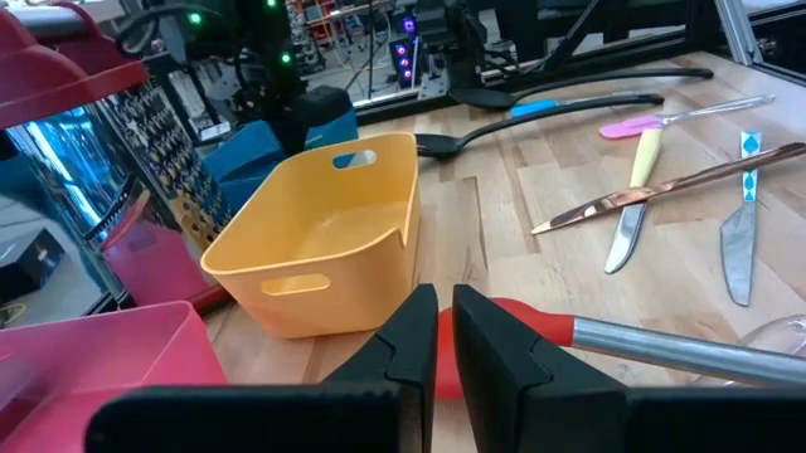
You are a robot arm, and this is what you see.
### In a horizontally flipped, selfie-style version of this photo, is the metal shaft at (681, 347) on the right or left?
Left

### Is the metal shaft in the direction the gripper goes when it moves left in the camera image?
No

